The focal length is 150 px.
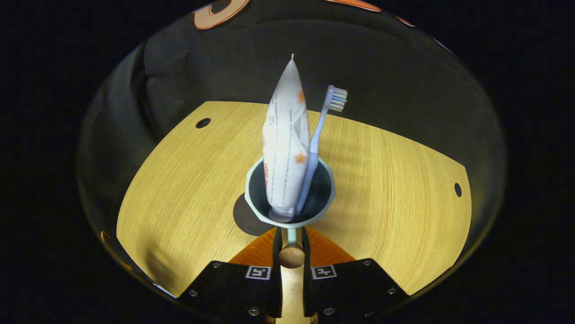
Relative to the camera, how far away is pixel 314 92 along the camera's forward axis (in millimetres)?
316

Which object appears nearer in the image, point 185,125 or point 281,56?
point 281,56

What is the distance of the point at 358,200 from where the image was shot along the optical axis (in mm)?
232

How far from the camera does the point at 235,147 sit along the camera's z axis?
0.31 meters

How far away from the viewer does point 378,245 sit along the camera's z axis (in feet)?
0.58

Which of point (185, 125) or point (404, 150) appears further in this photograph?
point (185, 125)

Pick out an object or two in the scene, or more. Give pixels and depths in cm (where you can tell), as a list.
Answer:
- dark round coaster (245, 216): 20.7 cm
- cup (321, 191)
- wooden desktop (395, 189): 23.5 cm

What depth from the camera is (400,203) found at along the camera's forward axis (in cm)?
21.7

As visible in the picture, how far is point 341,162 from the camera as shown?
0.28 metres

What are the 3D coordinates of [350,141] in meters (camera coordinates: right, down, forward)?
(0.144, -0.063, 0.311)

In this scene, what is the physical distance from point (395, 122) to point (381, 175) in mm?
188

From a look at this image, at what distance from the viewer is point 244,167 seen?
0.28 m

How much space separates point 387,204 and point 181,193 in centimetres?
42.7

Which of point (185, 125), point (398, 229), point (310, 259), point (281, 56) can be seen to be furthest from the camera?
point (185, 125)

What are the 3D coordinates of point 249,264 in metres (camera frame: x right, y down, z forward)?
(-0.025, 0.073, 0.071)

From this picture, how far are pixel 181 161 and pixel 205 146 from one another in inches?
3.15

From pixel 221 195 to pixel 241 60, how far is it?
37.9 cm

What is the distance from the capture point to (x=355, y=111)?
1.074 ft
